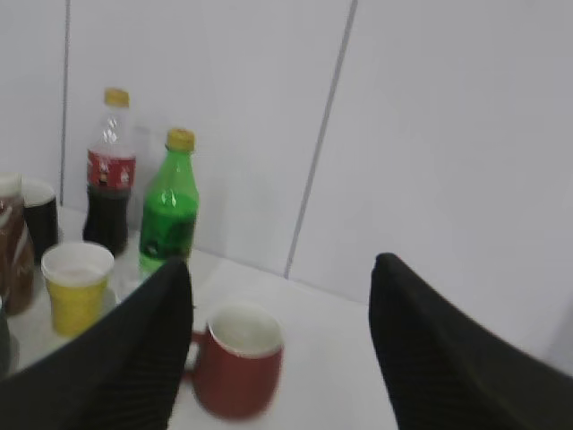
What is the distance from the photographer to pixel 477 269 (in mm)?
608

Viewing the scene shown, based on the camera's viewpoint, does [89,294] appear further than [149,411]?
Yes

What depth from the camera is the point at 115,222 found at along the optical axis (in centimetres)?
60.9

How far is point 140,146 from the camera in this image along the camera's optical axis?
666 millimetres

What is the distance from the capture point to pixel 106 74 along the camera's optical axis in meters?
0.634

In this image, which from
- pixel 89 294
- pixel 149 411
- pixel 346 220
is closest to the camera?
pixel 149 411

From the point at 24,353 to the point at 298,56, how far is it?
0.441 metres

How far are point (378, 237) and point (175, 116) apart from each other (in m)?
0.339

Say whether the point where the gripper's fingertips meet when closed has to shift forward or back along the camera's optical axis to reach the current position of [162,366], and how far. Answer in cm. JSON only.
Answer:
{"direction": "back", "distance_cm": 2.7}

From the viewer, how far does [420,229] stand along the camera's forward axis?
1.995 ft

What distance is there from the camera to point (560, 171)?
21.28 inches

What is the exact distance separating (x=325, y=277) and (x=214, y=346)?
0.304 m

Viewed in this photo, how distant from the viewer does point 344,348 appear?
1.612 feet

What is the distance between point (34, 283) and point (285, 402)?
32.0 centimetres

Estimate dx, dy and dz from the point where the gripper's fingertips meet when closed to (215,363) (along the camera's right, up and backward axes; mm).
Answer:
(-64, -121, -273)

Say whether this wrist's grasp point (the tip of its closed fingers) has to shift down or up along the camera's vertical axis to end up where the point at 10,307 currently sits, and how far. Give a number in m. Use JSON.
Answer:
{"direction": "down", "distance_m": 0.088}

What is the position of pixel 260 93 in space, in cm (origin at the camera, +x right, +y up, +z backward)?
(-3.7, 14.1, -58.9)

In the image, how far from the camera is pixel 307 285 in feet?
2.245

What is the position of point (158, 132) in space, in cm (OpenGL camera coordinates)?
(-19.2, 9.8, -64.9)

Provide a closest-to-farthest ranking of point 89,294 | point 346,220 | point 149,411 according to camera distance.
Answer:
point 149,411, point 89,294, point 346,220

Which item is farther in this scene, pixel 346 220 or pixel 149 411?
pixel 346 220

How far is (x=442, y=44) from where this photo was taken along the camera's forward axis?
520 mm

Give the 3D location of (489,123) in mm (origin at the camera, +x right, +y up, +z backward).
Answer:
(245, 92, -540)

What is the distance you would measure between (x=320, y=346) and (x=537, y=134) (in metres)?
0.359

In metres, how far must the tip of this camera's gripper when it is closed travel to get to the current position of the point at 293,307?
0.502

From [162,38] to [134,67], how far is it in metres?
0.062
